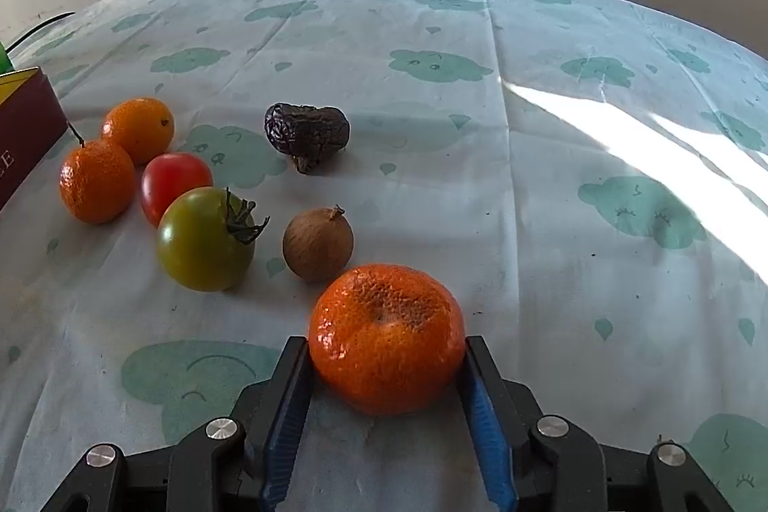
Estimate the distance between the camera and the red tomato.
About 14.8 centimeters
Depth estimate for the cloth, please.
About 15.3 centimeters
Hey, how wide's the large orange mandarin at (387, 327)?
About 4.0 centimeters
